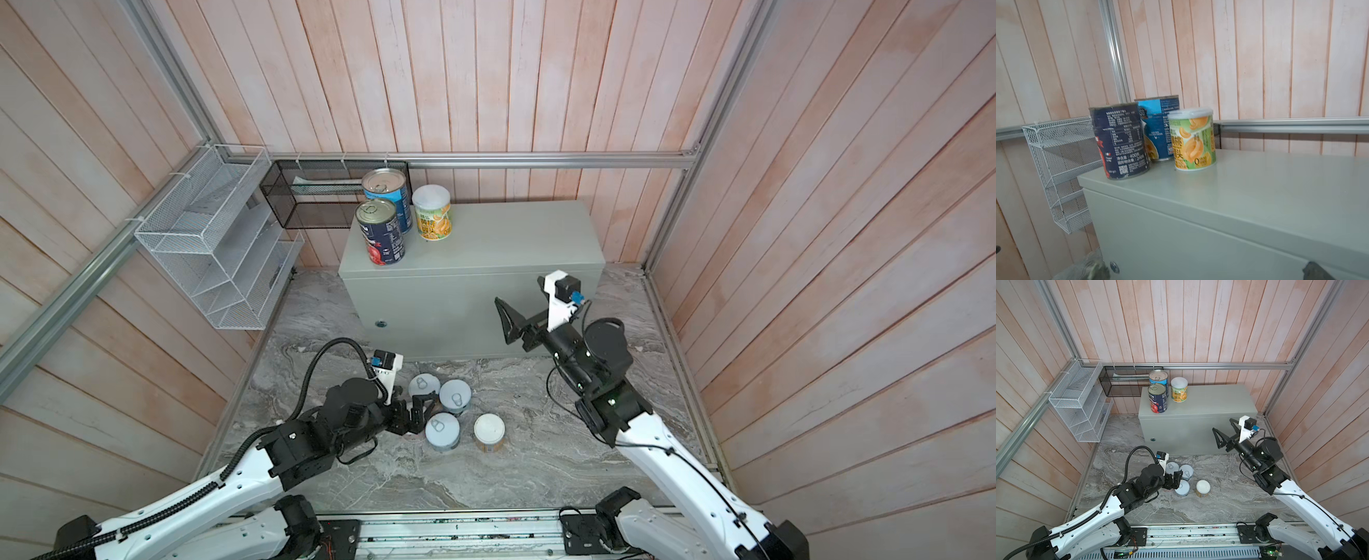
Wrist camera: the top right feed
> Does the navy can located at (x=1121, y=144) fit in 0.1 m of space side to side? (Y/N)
Y
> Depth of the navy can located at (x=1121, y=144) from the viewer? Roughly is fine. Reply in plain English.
The navy can located at (x=1121, y=144) has a depth from the camera of 0.30 m.
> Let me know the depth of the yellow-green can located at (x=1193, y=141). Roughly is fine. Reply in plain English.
The depth of the yellow-green can located at (x=1193, y=141) is 0.31 m.
